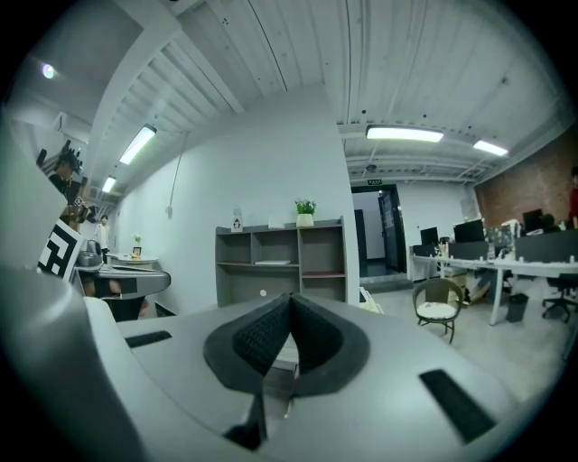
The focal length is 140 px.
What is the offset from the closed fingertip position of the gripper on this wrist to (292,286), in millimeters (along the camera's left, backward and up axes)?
(-19, -729, -333)

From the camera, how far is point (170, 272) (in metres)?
1.168

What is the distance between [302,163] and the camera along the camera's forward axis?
924mm

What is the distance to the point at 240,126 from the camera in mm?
1159

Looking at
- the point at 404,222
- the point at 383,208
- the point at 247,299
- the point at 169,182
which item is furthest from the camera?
the point at 383,208

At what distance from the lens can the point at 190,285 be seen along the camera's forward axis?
1.064 m

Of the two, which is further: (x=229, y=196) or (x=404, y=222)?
(x=404, y=222)

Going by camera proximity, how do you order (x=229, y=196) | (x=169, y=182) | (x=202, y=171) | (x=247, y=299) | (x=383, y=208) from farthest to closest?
1. (x=383, y=208)
2. (x=169, y=182)
3. (x=202, y=171)
4. (x=229, y=196)
5. (x=247, y=299)

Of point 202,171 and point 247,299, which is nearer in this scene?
point 247,299

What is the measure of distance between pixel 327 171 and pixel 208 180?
42.58 inches

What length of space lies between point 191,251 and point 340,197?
1.350 meters

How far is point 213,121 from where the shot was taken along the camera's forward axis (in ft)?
4.366

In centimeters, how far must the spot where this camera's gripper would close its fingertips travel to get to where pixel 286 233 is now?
76.8

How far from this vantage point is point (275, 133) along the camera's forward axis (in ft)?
3.364

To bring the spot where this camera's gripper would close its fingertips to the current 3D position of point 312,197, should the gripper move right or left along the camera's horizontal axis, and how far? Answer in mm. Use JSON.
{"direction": "right", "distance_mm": 149}

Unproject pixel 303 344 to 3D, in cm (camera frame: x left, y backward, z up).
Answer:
(-1.1, -8.7, -9.3)

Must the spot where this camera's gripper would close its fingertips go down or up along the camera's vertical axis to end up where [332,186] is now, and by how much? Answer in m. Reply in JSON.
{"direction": "up", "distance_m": 0.318}

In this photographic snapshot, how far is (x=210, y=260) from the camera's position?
1029mm

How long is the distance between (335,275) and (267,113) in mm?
1497

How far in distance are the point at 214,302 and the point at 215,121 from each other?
2004 millimetres

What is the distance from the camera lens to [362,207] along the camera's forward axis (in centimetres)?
328.9

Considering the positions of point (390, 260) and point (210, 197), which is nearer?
point (210, 197)

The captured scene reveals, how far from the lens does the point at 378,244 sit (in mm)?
3082

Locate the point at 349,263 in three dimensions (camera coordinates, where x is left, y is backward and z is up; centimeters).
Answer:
(-35.6, -76.2, -22.3)

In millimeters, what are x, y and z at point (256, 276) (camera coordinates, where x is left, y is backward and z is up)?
(241, -910, -351)

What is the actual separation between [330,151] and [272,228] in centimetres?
68.6

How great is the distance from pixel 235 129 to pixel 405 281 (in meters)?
3.980
